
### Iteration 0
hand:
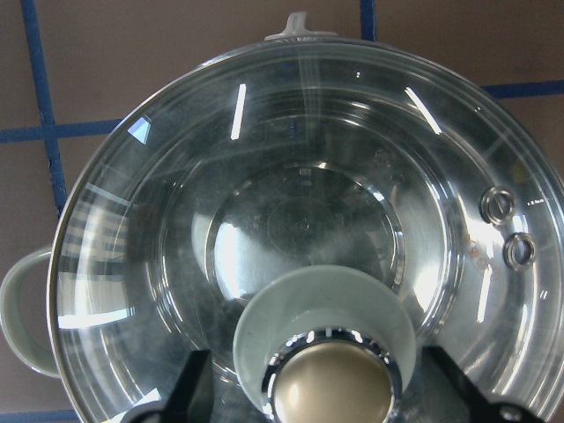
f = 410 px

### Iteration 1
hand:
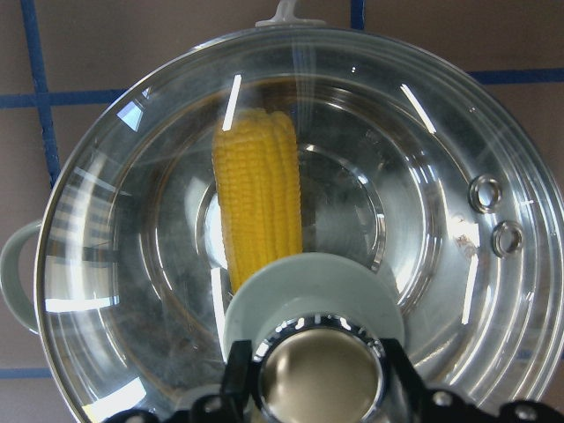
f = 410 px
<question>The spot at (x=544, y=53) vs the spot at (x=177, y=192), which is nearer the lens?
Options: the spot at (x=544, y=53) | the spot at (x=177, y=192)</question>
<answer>the spot at (x=177, y=192)</answer>
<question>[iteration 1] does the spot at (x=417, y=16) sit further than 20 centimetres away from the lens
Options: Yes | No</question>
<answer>Yes</answer>
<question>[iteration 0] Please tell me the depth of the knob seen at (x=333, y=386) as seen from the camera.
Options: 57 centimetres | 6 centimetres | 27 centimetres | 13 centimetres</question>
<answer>13 centimetres</answer>
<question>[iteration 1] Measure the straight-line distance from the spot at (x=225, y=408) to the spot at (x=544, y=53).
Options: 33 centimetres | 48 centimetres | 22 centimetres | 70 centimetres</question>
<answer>33 centimetres</answer>
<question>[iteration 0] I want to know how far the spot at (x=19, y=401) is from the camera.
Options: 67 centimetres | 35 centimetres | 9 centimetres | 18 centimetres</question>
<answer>35 centimetres</answer>
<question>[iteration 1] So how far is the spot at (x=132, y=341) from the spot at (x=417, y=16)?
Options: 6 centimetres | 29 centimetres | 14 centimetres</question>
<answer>29 centimetres</answer>
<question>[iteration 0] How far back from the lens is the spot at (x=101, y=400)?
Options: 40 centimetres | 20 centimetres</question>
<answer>20 centimetres</answer>
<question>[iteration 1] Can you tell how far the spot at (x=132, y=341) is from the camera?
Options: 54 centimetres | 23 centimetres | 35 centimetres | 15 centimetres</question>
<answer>23 centimetres</answer>
